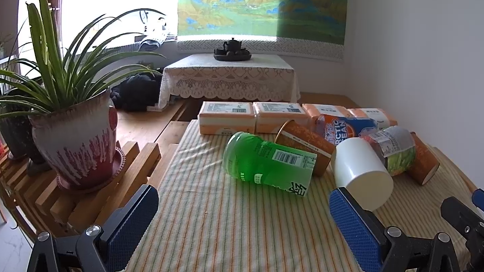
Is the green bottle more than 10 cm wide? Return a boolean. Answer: false
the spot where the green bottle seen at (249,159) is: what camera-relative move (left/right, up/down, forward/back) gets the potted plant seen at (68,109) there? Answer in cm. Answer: right by 23.2 cm; down by 6.4 cm; forward by 6.6 cm
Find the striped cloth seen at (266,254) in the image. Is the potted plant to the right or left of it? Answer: left
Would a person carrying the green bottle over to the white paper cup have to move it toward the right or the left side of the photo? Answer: right
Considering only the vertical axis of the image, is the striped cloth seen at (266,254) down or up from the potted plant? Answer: down
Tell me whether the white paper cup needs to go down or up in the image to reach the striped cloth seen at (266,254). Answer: down
